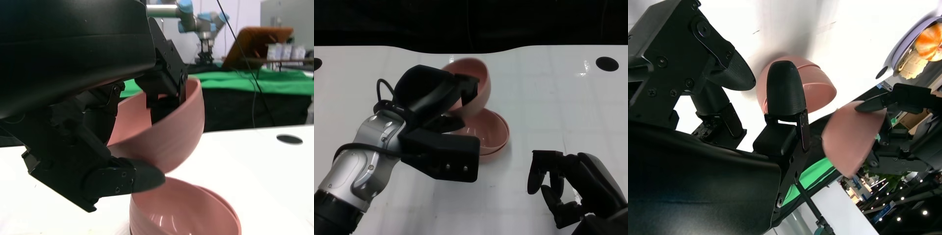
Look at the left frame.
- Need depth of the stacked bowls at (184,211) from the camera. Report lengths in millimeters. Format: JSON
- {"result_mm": 249}
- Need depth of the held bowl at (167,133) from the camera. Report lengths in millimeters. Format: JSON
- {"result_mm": 132}
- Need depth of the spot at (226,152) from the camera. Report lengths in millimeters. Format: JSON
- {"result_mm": 449}
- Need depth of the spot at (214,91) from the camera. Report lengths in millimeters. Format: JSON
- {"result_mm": 760}
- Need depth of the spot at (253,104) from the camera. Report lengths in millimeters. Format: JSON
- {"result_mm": 795}
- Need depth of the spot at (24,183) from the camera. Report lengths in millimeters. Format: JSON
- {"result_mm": 366}
